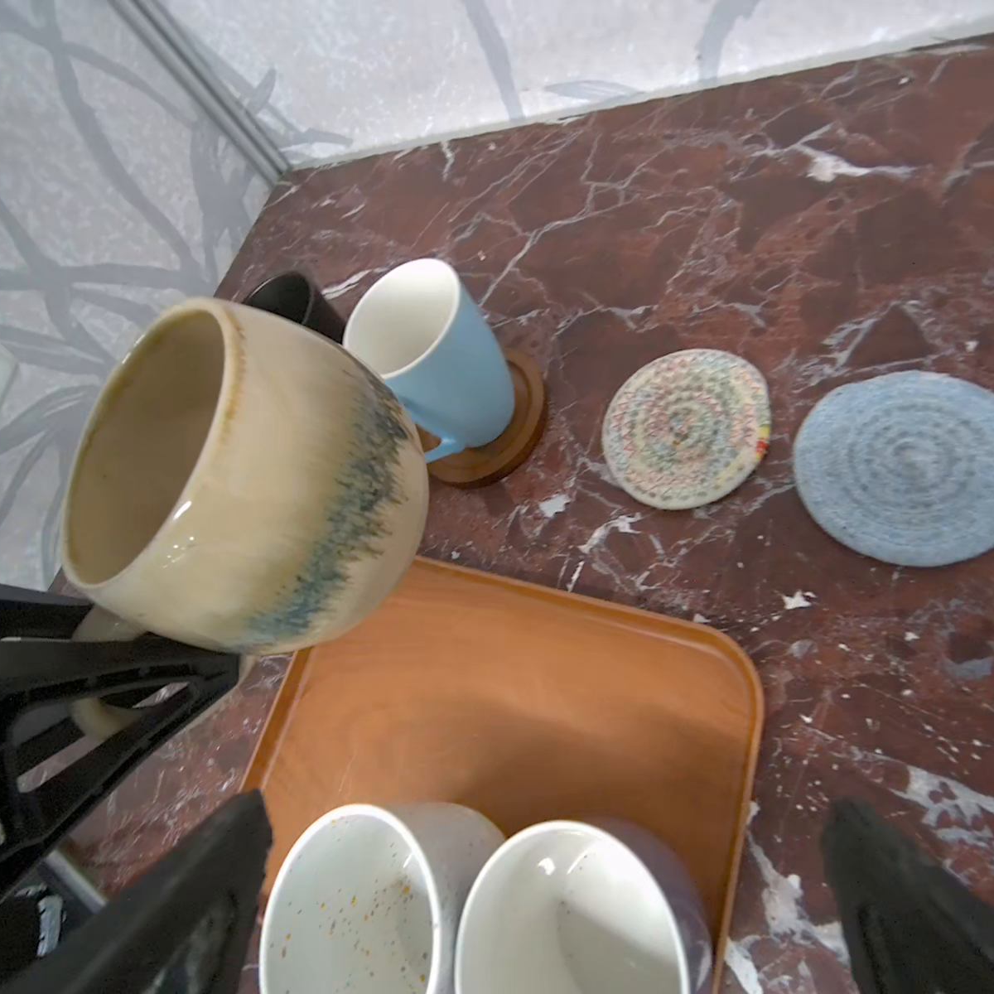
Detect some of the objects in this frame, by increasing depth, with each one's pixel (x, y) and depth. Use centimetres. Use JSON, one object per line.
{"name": "white mug", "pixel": [601, 905], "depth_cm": 26.9}
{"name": "white mug", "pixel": [369, 899], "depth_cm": 29.0}
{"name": "orange tray", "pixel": [520, 704], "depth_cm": 33.1}
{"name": "multicolored woven coaster", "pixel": [687, 428], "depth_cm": 35.2}
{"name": "light blue mug", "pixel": [417, 328], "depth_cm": 38.2}
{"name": "round wooden coaster", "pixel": [485, 465], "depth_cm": 40.3}

